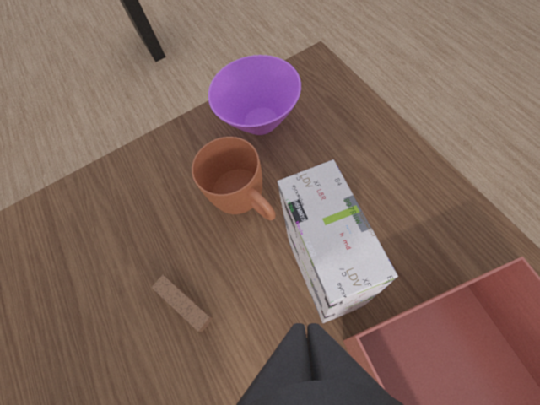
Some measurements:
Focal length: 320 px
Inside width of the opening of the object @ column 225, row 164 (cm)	8.1
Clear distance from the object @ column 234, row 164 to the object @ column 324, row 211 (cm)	2.6
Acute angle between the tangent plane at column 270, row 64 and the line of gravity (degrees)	24
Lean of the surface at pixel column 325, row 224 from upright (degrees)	90
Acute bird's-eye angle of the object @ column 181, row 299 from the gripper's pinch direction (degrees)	38
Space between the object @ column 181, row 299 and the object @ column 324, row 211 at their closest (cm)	12.0
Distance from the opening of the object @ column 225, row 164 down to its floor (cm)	6.9
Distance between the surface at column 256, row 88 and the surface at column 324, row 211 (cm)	31.5
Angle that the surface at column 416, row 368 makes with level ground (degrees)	0
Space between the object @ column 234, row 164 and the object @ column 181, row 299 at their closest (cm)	10.8
